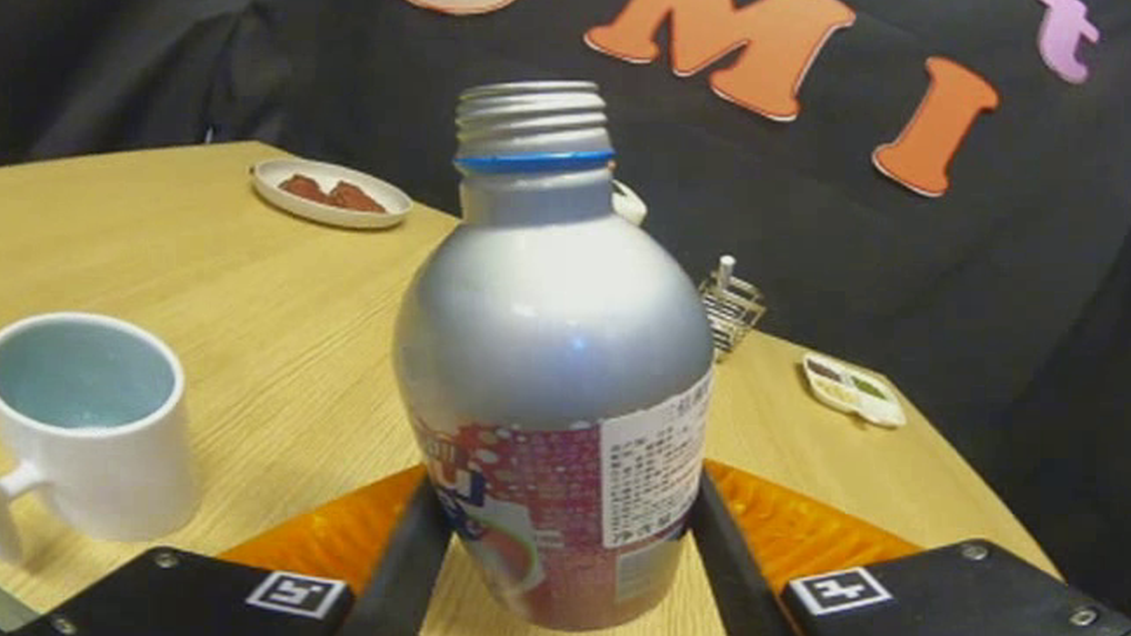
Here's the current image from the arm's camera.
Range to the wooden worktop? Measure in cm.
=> 42.2
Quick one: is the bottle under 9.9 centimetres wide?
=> Yep.
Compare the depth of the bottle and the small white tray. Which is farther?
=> small white tray
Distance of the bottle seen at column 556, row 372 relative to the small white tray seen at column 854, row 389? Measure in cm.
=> 77.9
